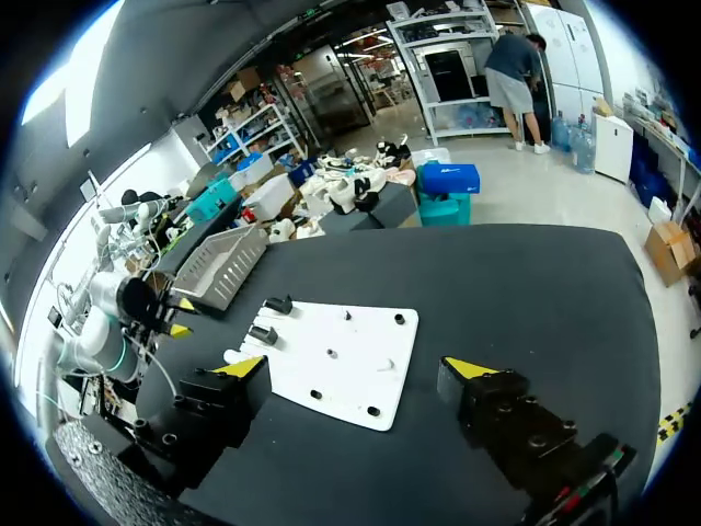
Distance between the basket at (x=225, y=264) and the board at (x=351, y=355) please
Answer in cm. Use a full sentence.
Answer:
The straight-line distance between the basket at (x=225, y=264) and the board at (x=351, y=355) is 38.6 centimeters.
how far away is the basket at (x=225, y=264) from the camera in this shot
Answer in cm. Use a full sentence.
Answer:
From the viewpoint of this photo, the basket at (x=225, y=264) is 48.8 centimeters away.
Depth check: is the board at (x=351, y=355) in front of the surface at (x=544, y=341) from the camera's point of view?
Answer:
No.
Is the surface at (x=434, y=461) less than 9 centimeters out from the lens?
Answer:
No.
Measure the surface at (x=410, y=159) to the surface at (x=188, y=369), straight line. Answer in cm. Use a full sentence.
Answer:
A straight line from the surface at (x=410, y=159) to the surface at (x=188, y=369) would be 143.5 centimeters long.
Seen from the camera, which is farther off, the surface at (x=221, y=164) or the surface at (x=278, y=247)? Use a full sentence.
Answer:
Of the surface at (x=221, y=164) and the surface at (x=278, y=247), the more remote from the camera is the surface at (x=221, y=164).
